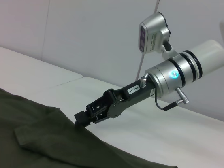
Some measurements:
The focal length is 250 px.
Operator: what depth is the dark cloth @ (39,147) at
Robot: 38.8 centimetres
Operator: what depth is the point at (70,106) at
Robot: 59.5 centimetres
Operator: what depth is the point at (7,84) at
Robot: 64.0 centimetres
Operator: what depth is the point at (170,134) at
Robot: 57.0 centimetres
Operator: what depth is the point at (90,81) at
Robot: 83.8 centimetres
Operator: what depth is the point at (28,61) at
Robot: 90.6 centimetres
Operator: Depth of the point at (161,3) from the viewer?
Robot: 76.4 centimetres
